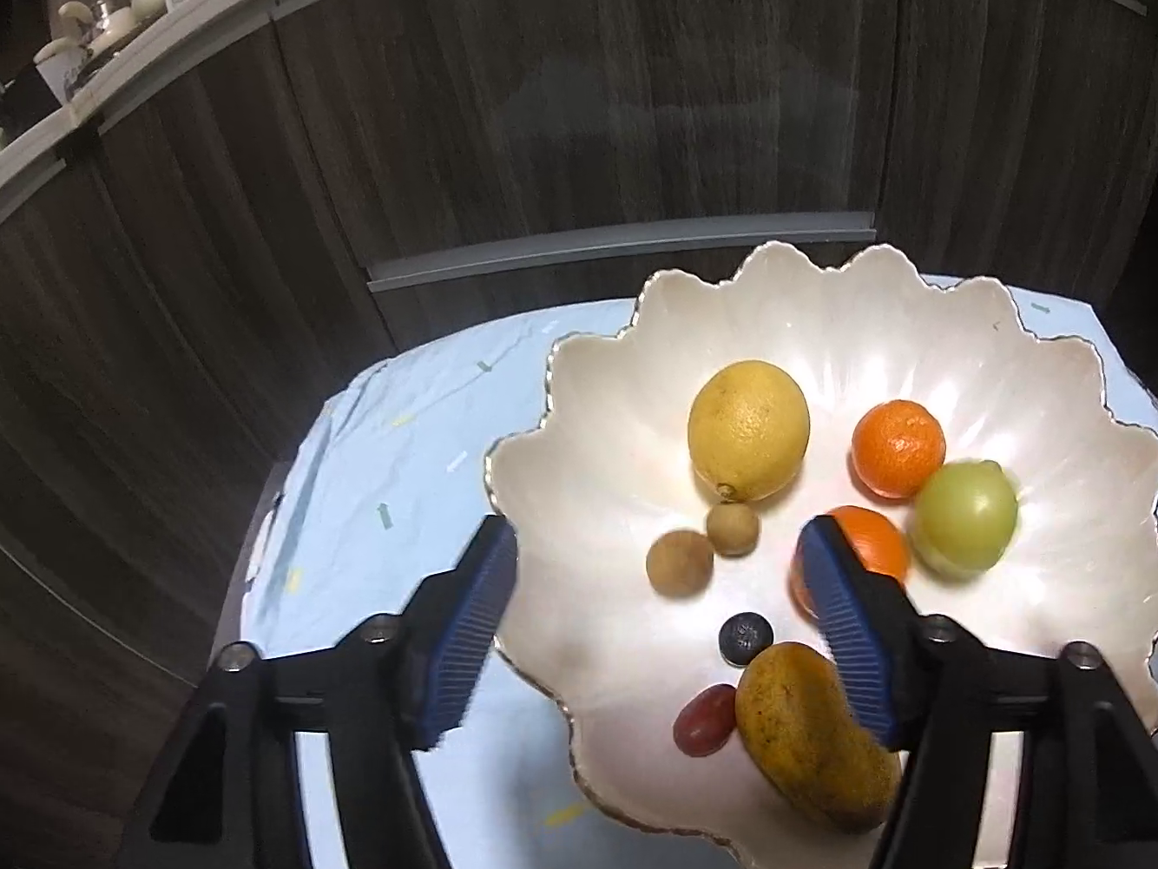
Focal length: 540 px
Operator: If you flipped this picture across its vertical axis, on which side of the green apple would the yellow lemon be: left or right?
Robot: right
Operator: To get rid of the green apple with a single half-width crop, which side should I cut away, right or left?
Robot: right
